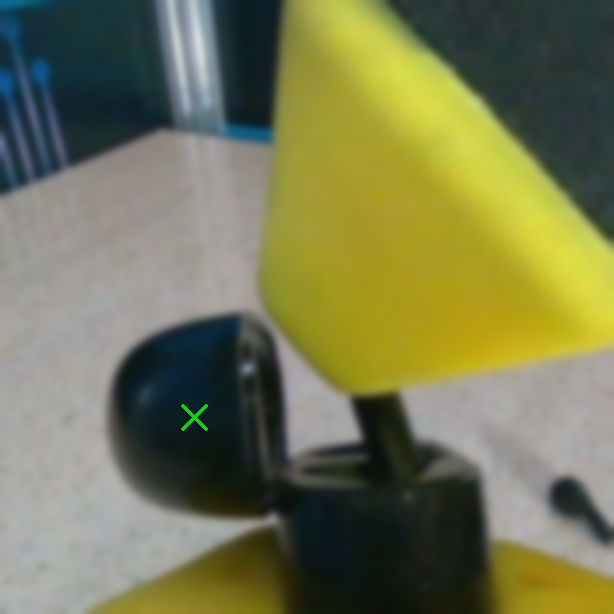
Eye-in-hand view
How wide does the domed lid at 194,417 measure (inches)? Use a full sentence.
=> The span of the domed lid at 194,417 from edge to edge is 0.7 inches.
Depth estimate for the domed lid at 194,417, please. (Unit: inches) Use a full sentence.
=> The depth of the domed lid at 194,417 is 2.6 inches.
